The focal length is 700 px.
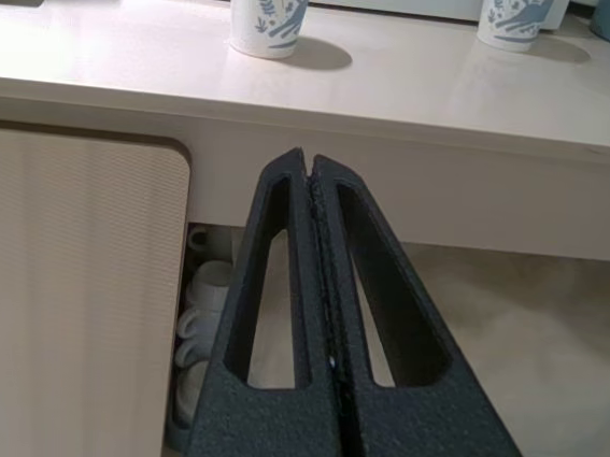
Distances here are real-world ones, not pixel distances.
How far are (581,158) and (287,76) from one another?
0.222m

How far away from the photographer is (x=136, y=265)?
0.534 meters

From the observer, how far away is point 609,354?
2.693 ft

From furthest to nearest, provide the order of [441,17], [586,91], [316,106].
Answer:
[441,17] > [586,91] > [316,106]

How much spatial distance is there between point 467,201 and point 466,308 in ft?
0.984

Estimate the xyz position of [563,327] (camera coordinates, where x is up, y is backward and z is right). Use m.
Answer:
(-0.109, -0.812, 0.285)

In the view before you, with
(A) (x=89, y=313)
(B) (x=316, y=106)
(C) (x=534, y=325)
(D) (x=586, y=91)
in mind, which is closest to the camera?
(B) (x=316, y=106)

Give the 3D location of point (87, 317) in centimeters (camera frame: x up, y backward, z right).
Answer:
(-7.1, -55.9, -17.5)

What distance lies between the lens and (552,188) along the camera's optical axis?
544 millimetres

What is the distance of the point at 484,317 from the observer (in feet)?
2.660

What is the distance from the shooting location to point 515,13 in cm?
64.9

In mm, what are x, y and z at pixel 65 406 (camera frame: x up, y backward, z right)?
(-158, -617, -213)

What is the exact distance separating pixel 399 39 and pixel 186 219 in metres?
0.269

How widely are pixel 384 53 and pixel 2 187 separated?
1.085 ft

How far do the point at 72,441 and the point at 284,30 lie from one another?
41.5 centimetres

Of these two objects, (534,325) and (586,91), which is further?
(534,325)

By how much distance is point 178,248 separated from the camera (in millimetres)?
528

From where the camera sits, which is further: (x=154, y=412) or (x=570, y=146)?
(x=154, y=412)

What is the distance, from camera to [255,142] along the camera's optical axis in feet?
1.634

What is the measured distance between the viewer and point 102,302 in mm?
552

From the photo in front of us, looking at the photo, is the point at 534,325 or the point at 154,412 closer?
the point at 154,412

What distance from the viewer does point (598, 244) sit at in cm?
58.7

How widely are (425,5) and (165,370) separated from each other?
1.403ft
